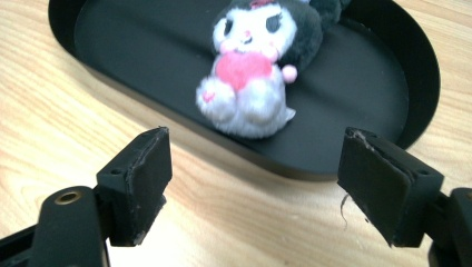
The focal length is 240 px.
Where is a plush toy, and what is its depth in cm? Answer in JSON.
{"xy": [253, 71], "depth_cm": 13.7}
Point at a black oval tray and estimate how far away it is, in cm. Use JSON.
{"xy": [367, 71], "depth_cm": 18.8}
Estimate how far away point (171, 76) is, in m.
0.195
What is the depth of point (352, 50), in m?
0.195
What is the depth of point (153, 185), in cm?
8.1
